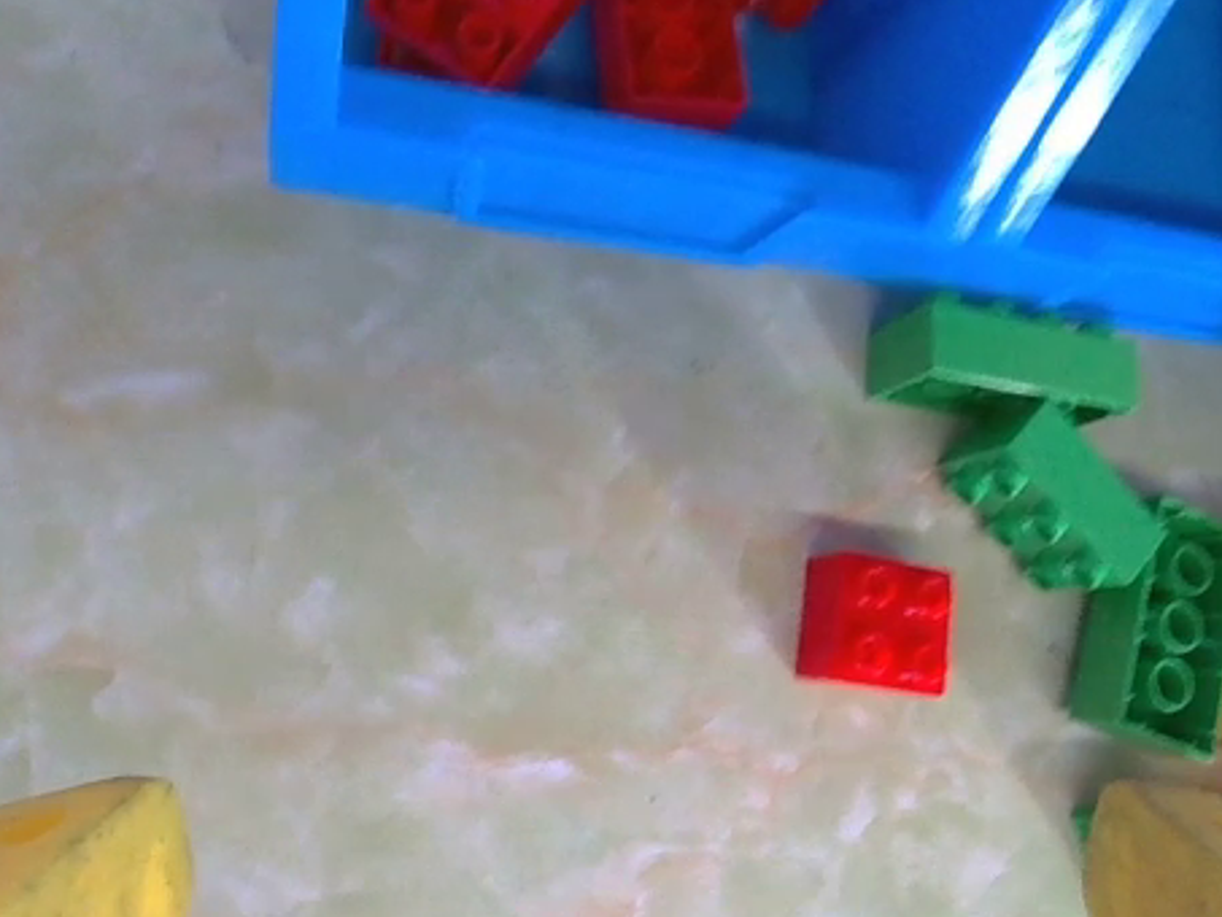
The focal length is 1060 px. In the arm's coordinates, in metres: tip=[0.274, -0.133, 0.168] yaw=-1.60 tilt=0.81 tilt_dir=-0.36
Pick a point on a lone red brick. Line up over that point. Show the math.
Lone red brick: pixel (875, 624)
Going straight down, the gripper lands at: (415, 725)
Offset right in the image ≈ 0.104 m
Offset up in the image ≈ 0.025 m
Image right, in the arm's axes = (cos(yaw), sin(yaw)) = (cos(-1.60), sin(-1.60)) = (-0.029, -1.000)
Image up, in the arm's axes = (-sin(yaw), cos(yaw)) = (1.000, -0.029)
Move = offset right * image right + offset up * image up = 0.104 * (-0.029, -1.000) + 0.025 * (1.000, -0.029) = (0.022, -0.105) m
Goal = tip + move = (0.274, -0.133) + (0.022, -0.105) = (0.296, -0.238) m
Distance to move = sqrt(0.022^2 + (-0.105)^2) = 0.107 m
Lined up before the move (within 0.02 m)? 0.107 >= 0.02, so no
